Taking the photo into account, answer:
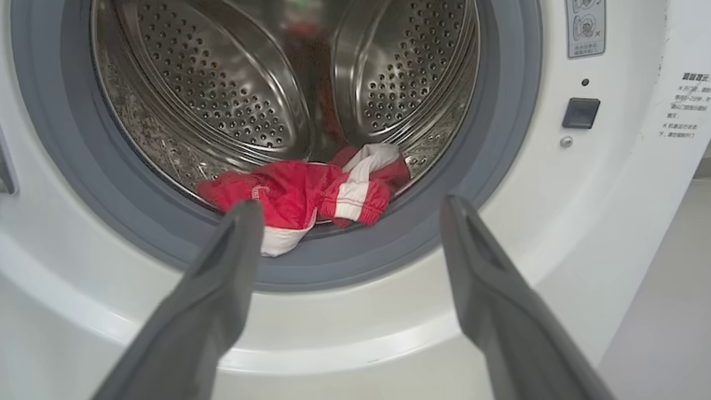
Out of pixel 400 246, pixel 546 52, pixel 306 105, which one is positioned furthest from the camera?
pixel 306 105

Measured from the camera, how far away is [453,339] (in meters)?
0.402

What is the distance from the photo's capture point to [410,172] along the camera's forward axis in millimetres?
432

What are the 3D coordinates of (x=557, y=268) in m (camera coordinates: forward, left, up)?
(0.365, -0.159, -0.053)

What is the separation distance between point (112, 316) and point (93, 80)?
191 millimetres

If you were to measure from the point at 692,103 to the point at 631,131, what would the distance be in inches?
1.64

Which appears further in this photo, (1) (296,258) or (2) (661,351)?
(2) (661,351)

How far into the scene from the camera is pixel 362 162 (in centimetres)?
41.8

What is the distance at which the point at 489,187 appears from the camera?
33.6 centimetres

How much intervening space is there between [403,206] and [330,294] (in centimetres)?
9.5

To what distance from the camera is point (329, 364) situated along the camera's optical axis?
1.359ft

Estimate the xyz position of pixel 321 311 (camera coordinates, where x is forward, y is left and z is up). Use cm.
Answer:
(39.9, 2.9, -9.4)

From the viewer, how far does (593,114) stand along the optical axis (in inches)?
12.13

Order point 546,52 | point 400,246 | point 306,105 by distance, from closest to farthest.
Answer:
1. point 546,52
2. point 400,246
3. point 306,105

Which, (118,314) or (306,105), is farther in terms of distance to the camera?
(306,105)

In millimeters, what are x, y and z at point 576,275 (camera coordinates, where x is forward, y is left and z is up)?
(371, -177, -60)

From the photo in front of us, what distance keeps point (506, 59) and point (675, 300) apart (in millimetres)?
775

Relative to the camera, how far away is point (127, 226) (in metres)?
0.331

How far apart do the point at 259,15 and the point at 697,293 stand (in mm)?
913

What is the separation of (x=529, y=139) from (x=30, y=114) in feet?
1.103

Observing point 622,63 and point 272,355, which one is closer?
point 622,63

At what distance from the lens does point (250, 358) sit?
0.409 metres

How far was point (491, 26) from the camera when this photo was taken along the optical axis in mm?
279
